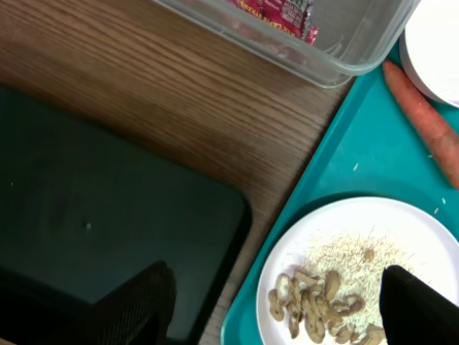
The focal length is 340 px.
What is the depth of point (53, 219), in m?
0.293
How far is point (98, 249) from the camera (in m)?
0.294
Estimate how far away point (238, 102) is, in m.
0.294
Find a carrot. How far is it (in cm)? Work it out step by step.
Location: (454, 155)
Edge pixels: (419, 135), (442, 118)
Apparent size = sqrt((442 - 419)^2 + (135 - 118)^2) = 29 px
Actual size ≈ 2.2 cm
Distance from the camera = focal length * actual size / apparent size = 340 * 2.2 / 29 = 25.8 cm
